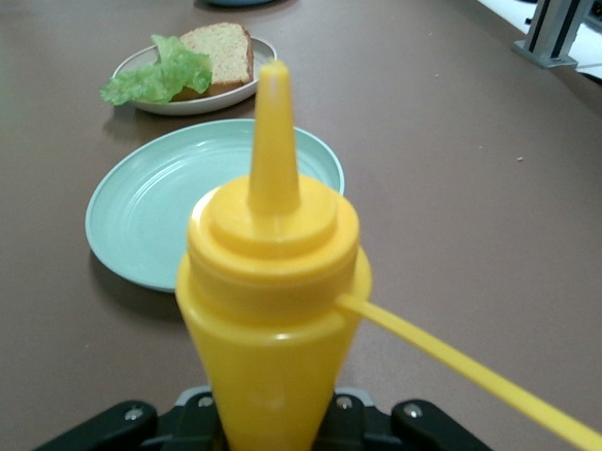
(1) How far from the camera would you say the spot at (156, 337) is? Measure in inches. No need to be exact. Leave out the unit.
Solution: 10
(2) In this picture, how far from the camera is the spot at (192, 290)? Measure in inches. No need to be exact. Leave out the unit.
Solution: 3
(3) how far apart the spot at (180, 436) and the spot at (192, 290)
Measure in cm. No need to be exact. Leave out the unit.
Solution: 4
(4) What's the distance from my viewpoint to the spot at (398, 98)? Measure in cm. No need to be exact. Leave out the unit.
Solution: 45
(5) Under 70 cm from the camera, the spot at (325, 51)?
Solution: Yes.
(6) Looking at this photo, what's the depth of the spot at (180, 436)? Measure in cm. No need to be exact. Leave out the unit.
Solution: 10
